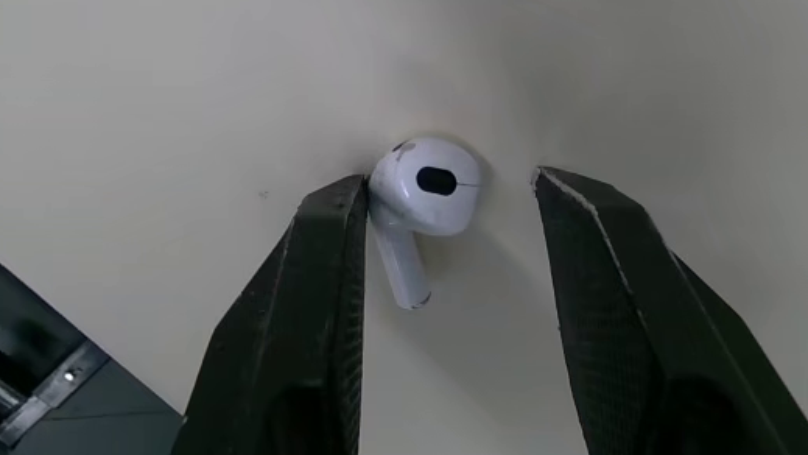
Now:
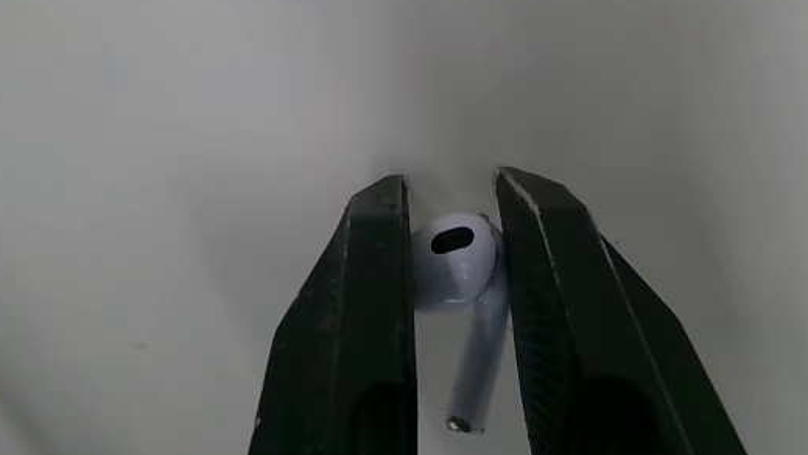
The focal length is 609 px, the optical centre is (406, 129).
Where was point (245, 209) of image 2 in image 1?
[296, 55]
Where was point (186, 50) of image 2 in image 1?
out of view
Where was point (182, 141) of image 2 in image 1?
[211, 4]
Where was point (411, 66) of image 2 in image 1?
out of view
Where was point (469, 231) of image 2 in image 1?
moved
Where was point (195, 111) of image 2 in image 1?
out of view
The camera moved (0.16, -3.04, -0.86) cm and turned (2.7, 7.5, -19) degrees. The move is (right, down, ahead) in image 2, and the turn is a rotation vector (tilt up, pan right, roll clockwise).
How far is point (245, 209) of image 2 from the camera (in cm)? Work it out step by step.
In image 1: (296, 55)
Lens distortion: small
With the camera's turn undone = (296, 55) rotated by (-2.7, -7.5, 19) degrees = (240, 36)
Disparity in y = 36 - 209 = -173 px
Pixels from centre = 36 - 129 = -93 px
Depth = (focal length · move down - pixels from centre · move ahead) / disparity = (609 · (-3.04) - (-93) · (-0.86)) / (-173) = (-1851.36 - 79.98) / (-173) = -1931.34 / (-173) = 11.2 cm
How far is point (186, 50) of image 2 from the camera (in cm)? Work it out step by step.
In image 1: out of view, so can't triangulate
Estimated depth ≈ 10.4 cm
